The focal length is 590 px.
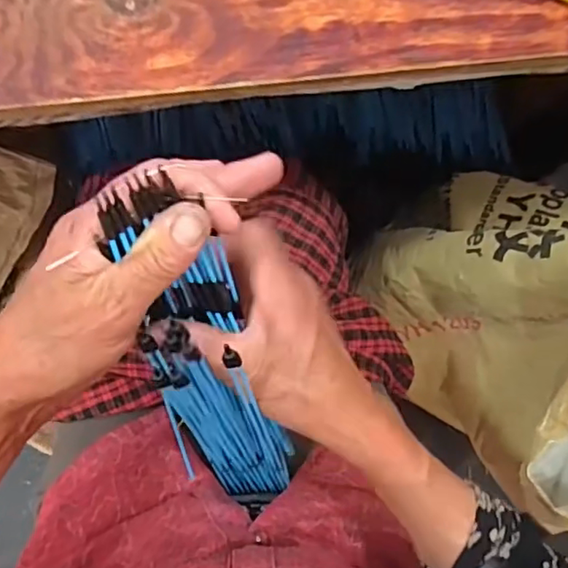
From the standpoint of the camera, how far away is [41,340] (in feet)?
0.813

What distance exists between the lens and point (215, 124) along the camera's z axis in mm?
887

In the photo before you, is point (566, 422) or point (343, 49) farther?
point (566, 422)

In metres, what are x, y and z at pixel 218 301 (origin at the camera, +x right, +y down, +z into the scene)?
(-0.034, 0.011, 0.305)

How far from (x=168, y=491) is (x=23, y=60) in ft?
1.089

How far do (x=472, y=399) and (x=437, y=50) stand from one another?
0.599m

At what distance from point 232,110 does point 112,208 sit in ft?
1.990

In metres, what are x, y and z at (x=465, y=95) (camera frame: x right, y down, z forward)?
(0.273, -0.271, 0.936)

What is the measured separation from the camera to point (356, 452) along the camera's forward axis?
12.06 inches

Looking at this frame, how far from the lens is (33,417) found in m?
0.274

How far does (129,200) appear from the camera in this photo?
0.871 feet

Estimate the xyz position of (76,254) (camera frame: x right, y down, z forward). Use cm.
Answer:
(-8.8, -1.0, 25.8)

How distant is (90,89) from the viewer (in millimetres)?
354

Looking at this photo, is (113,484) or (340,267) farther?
(340,267)

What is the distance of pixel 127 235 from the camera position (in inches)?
10.63

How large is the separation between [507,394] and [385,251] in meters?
0.270

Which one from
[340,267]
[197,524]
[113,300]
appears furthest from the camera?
[340,267]

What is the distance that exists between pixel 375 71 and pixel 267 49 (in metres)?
0.064

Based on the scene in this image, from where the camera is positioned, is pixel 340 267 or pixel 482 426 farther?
pixel 482 426

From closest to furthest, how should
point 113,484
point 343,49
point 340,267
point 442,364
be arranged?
point 343,49
point 113,484
point 340,267
point 442,364

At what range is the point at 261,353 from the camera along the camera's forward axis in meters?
0.308

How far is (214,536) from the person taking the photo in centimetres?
39.1

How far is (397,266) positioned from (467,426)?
263 mm
